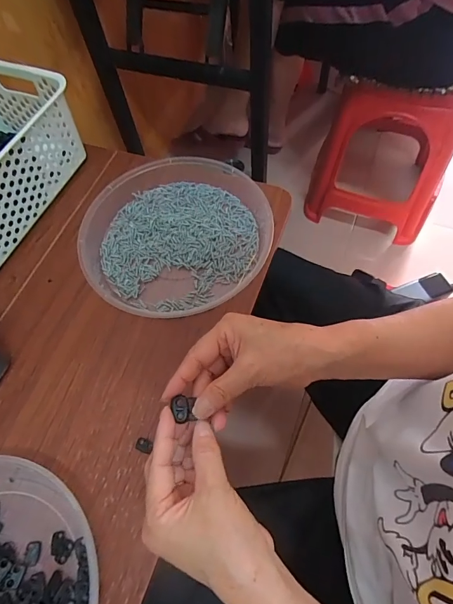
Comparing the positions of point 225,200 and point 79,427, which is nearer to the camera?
point 79,427

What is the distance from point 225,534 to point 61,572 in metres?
0.193

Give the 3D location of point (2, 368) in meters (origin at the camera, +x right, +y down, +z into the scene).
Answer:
(-0.246, 0.073, 0.400)

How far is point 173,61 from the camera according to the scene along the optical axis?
0.717 metres

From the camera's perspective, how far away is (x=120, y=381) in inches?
16.03

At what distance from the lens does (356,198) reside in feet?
3.290

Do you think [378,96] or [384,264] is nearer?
[378,96]

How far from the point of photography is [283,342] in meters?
0.293

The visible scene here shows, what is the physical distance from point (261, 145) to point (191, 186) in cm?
84.4

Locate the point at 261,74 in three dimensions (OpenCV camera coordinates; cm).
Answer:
(9.8, -63.4, 101.9)

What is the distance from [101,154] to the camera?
572 mm

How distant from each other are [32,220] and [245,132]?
0.829 metres

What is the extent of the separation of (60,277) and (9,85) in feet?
0.977

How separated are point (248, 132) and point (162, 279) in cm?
86.0

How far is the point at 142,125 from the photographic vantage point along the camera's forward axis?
1214 mm

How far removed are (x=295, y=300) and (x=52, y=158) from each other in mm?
397

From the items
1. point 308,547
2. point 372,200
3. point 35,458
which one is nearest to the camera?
point 35,458

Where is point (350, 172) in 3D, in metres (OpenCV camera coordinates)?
(0.437, -0.455, 1.288)

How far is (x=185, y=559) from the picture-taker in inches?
9.46

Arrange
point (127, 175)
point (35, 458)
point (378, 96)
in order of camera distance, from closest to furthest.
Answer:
1. point (35, 458)
2. point (127, 175)
3. point (378, 96)

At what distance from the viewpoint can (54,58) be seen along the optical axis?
76.2 centimetres

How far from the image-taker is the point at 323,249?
3.711 feet

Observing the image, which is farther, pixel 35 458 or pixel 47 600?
pixel 35 458
